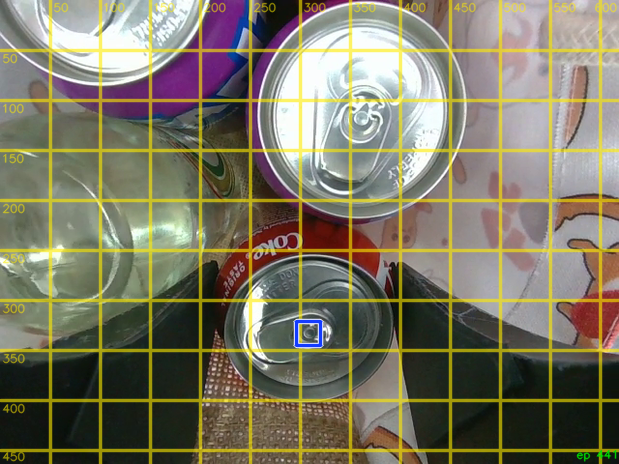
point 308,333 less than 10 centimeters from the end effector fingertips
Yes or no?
yes

